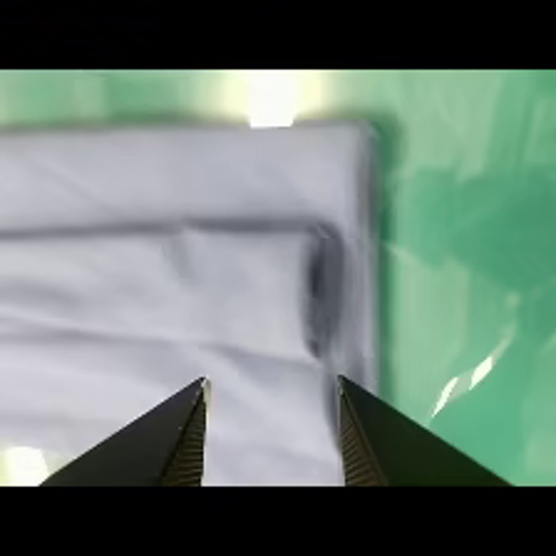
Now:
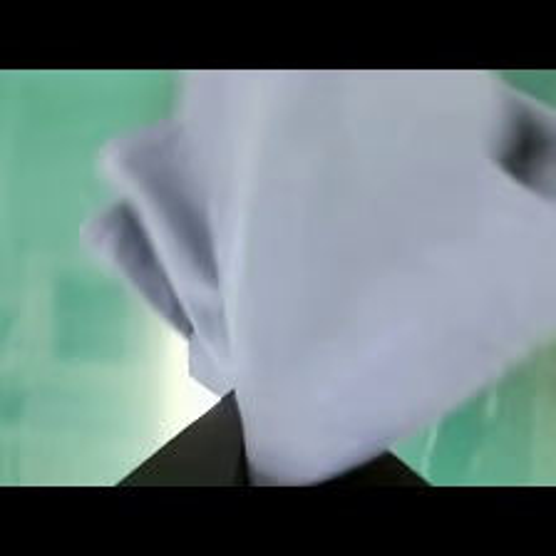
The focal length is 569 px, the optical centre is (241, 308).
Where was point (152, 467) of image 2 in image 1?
on the gripper
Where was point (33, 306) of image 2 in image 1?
out of view
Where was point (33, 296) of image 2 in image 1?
out of view
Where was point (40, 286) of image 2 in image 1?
out of view
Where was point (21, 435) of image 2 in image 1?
out of view
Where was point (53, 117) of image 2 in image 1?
out of view
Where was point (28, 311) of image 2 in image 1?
out of view
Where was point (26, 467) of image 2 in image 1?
out of view
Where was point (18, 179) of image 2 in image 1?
out of view
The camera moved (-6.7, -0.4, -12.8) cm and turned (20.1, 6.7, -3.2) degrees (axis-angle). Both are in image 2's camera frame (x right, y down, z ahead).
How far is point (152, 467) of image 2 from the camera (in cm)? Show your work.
Same point in image 1: it moves with the camera, so can't triangulate
Depth ~ 11.1 cm
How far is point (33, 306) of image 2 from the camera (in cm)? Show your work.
Same point in image 1: out of view, so can't triangulate
Depth ~ 45.4 cm
